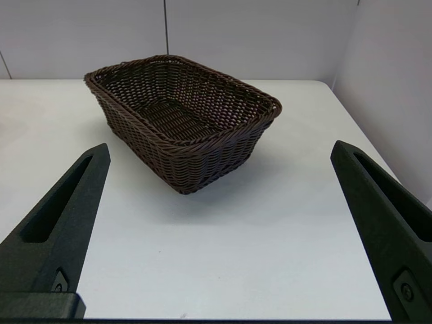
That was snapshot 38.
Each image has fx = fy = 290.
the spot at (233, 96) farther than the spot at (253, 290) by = 7.0 inches.
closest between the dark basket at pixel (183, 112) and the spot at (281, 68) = The dark basket at pixel (183, 112).
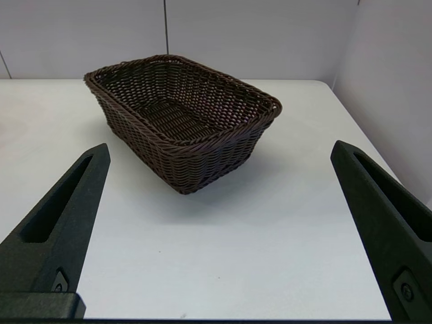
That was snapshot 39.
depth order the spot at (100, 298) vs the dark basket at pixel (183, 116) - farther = The dark basket at pixel (183, 116).
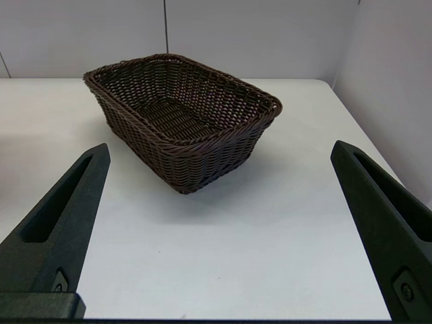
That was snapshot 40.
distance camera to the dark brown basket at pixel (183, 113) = 20.6 inches.
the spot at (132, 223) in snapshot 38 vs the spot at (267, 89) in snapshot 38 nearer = The spot at (132, 223) in snapshot 38.
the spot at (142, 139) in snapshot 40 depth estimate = 14.5 inches.
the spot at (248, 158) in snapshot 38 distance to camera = 17.5 inches.
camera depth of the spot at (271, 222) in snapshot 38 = 13.6 inches.
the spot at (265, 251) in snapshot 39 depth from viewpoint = 12.3 inches.
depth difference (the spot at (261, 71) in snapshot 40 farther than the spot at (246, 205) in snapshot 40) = 12.3 inches.
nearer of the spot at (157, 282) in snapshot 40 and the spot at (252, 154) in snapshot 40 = The spot at (157, 282) in snapshot 40.
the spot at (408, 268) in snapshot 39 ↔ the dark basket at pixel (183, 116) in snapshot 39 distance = 18.2 inches.
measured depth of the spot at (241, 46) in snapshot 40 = 25.2 inches.
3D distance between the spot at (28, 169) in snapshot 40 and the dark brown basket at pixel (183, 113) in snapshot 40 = 10.5 inches.
